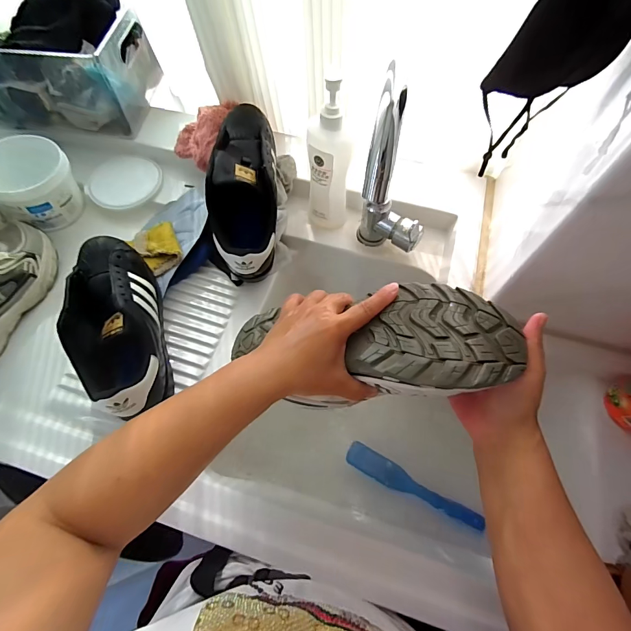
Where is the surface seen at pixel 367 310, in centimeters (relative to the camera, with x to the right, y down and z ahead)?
(4.9, -0.5, 35.2)

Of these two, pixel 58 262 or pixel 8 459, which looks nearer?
pixel 8 459

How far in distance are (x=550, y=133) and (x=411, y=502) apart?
575mm

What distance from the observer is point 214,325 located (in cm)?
54.0

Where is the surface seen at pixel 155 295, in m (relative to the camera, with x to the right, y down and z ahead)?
(-0.222, -0.028, 0.509)

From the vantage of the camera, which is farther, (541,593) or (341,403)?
(341,403)

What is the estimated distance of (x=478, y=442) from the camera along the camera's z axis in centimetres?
35.4

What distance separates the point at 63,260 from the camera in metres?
0.58

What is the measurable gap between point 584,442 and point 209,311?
52.7 centimetres

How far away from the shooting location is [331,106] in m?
0.44

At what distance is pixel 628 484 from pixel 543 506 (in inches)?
8.48

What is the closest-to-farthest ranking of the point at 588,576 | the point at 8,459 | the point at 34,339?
1. the point at 588,576
2. the point at 8,459
3. the point at 34,339

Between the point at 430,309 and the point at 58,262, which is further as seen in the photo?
the point at 58,262

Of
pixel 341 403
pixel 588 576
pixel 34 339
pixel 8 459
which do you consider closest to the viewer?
pixel 588 576

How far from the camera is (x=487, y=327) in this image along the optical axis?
1.087 feet

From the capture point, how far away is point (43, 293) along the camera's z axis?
0.55 m

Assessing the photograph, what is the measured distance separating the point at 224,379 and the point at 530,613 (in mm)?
307

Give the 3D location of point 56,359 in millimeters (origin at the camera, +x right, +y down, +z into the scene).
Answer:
(-364, 61, 516)

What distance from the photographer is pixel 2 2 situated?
0.69m

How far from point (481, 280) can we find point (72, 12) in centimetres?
75.0

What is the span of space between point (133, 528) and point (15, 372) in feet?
1.19

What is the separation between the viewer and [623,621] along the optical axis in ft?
0.88

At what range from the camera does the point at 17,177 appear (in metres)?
0.59
